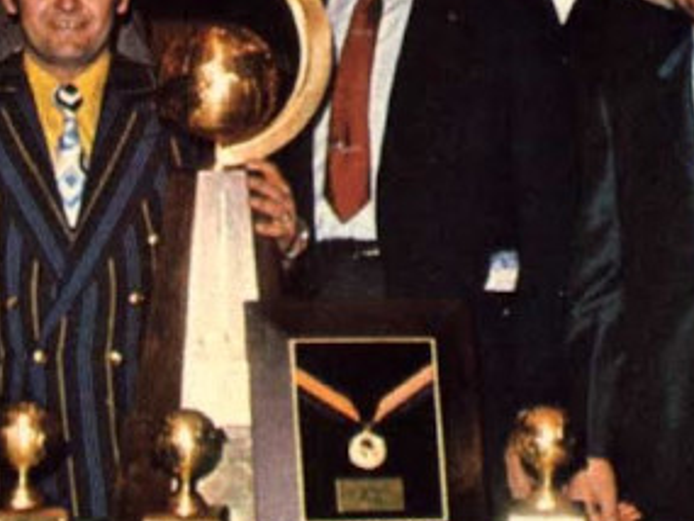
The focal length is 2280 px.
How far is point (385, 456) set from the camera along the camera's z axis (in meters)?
2.84

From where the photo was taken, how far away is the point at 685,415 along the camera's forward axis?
3935mm

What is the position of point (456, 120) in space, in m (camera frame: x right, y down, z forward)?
(0.19, -0.24, 3.93)

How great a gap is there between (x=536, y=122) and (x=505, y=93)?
0.08 m

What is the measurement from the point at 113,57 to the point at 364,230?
1.79ft

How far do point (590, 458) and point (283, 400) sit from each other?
101cm

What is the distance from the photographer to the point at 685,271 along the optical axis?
12.8 feet

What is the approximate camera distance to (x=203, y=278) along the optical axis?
294 centimetres

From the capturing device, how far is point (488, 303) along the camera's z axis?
3.97 metres

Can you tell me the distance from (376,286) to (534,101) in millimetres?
420

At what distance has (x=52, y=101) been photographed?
3.62m

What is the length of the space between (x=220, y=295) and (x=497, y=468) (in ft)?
2.46

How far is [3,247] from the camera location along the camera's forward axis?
349 centimetres

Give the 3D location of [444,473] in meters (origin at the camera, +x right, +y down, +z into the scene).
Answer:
(0.12, 0.27, 2.86)

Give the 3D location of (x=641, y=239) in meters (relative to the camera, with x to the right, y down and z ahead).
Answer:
(0.51, -0.04, 3.95)

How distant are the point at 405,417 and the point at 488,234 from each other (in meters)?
1.12

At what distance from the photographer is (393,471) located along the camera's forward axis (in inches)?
112

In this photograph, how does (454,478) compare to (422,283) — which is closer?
(454,478)

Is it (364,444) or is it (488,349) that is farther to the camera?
(488,349)

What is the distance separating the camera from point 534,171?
3897mm

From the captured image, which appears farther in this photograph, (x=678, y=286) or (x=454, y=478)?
(x=678, y=286)
